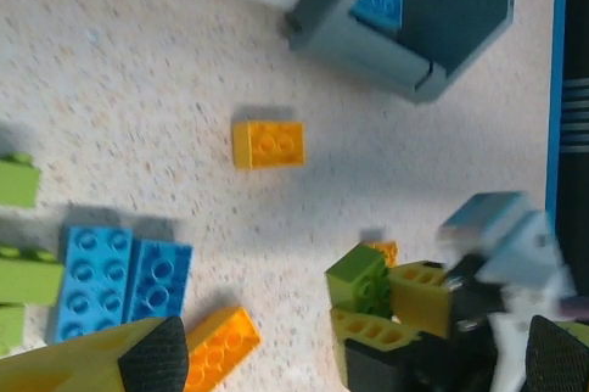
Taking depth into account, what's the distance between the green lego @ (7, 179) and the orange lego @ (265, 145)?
15 cm
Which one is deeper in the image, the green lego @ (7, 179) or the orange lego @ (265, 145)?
the orange lego
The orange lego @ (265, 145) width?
3 cm
